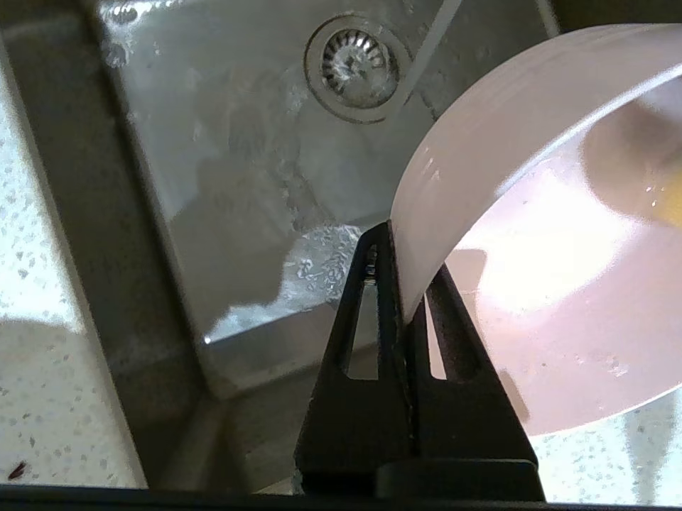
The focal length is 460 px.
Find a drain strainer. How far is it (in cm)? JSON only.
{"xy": [356, 55], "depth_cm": 48.5}
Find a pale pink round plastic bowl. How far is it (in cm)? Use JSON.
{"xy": [616, 302], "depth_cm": 18.1}
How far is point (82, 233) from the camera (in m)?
0.242
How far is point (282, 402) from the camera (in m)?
0.391
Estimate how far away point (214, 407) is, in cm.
40.0
